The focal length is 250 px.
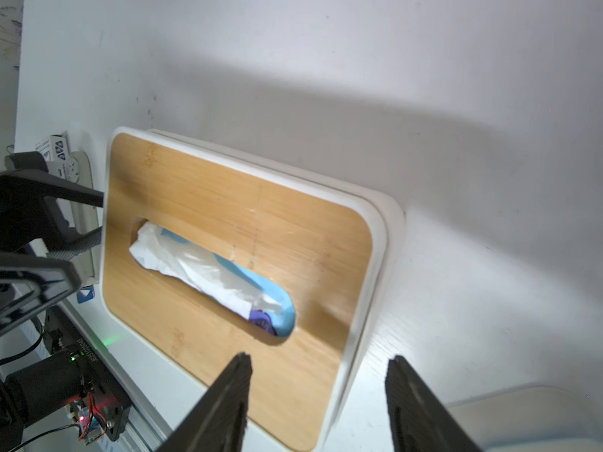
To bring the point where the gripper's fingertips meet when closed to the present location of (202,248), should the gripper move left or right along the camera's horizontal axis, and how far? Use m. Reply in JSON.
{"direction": "left", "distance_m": 0.060}

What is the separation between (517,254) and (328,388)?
0.393 ft

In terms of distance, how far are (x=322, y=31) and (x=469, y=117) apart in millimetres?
108

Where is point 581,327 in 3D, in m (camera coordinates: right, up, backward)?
(0.144, -0.049, -0.123)

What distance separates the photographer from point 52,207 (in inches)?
7.58

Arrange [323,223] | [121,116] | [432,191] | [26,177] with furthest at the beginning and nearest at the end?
[121,116]
[26,177]
[432,191]
[323,223]

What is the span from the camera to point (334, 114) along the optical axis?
0.563 ft

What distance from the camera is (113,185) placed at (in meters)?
0.166

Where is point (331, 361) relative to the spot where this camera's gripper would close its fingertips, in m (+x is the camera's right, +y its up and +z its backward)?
(0.009, -0.005, -0.016)

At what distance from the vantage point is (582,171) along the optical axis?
11.7 cm

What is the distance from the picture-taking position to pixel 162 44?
0.242 meters

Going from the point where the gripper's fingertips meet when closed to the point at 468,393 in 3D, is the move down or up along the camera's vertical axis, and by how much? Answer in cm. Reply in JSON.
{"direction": "down", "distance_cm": 4.5}

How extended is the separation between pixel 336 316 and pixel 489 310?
99 mm

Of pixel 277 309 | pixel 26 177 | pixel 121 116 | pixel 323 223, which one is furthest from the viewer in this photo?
pixel 121 116

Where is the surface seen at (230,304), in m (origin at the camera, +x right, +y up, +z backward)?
(-0.037, -0.038, -0.135)

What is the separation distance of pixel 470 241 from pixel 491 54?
0.309 ft

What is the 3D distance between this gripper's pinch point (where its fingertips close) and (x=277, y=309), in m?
0.036

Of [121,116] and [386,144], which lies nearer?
[386,144]

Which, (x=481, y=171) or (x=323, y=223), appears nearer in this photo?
(x=323, y=223)

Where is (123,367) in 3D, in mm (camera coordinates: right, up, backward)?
(-225, -168, -334)

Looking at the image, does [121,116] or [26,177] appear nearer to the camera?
[26,177]

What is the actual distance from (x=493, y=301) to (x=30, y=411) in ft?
1.570

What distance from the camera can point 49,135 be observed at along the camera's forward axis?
0.362 meters

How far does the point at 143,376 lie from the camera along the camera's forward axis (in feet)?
1.033

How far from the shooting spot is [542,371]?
13.2 centimetres

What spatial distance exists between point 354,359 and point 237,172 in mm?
95

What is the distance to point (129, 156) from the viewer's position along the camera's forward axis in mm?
156
